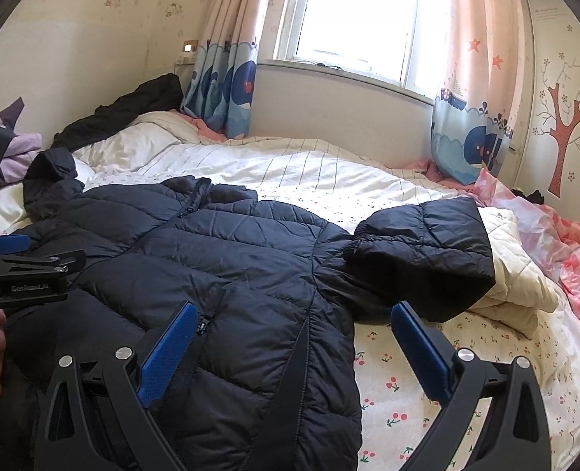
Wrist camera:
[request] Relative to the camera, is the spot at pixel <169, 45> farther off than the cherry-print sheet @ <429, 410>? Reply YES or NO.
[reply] YES
